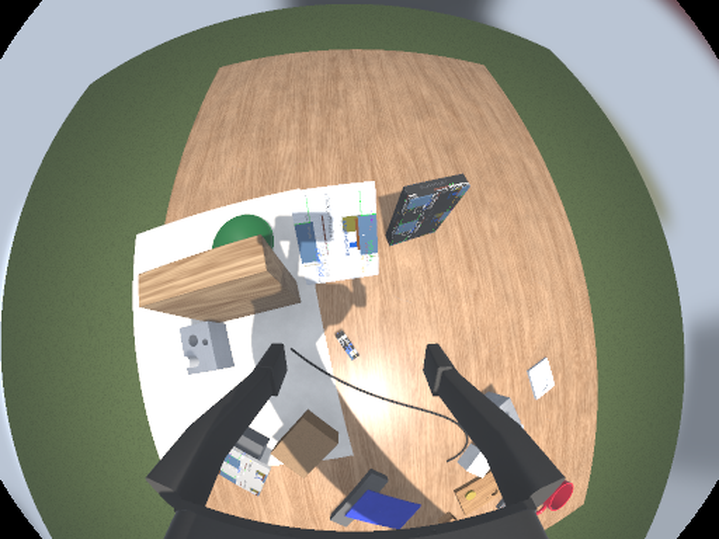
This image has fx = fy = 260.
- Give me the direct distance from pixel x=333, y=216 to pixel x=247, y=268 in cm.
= 18.5
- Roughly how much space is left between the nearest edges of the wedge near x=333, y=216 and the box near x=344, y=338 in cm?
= 8.7
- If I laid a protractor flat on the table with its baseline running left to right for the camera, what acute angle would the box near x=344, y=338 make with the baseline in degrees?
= 56
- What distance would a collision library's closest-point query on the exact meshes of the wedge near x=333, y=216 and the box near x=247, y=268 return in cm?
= 1.6
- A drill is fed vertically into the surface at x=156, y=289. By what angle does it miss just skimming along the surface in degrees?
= 90
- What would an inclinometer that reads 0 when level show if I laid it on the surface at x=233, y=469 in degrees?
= 27
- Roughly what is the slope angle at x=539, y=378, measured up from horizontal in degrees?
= 4
